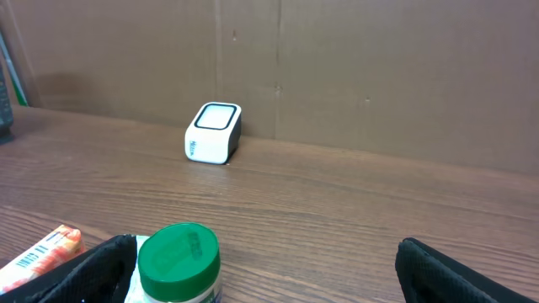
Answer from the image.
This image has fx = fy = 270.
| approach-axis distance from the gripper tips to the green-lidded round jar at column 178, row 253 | 9.6cm |
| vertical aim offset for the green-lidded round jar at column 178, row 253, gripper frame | down: 9.9cm |
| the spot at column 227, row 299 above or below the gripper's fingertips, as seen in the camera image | below |
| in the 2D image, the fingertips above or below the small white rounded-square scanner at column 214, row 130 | below |
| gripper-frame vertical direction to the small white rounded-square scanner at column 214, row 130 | down |
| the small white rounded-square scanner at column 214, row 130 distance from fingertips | 44.7cm |
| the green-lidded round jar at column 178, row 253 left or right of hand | left |
